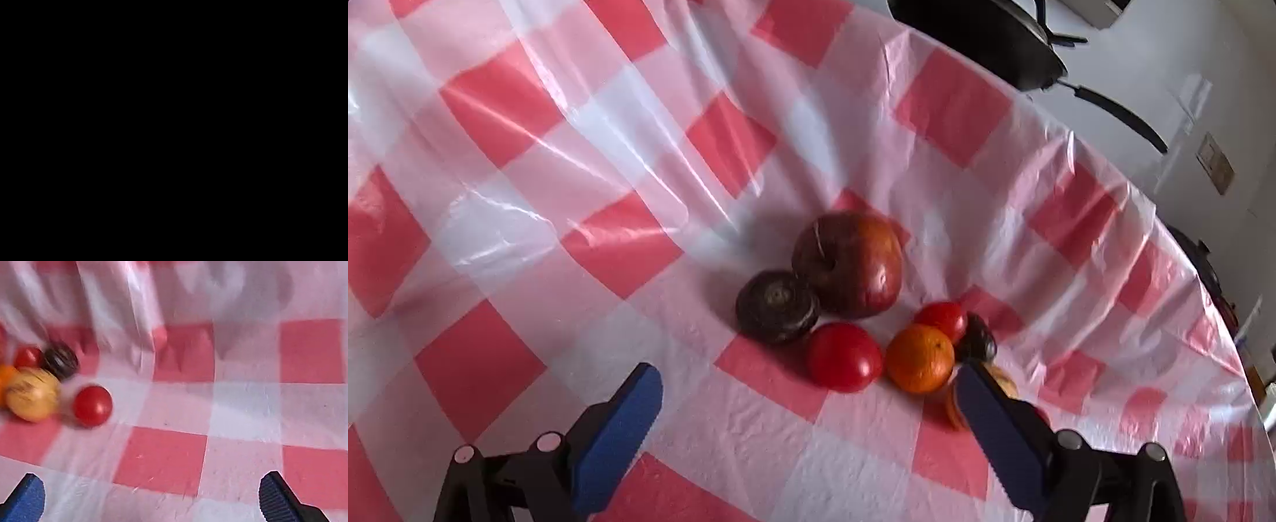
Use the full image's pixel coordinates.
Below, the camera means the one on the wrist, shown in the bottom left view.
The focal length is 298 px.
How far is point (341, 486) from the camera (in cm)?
16.7
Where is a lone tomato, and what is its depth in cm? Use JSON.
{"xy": [92, 406], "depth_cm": 21.5}
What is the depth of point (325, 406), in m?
0.21
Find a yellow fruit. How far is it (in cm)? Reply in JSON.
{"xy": [32, 394], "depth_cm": 21.2}
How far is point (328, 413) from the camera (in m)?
0.21
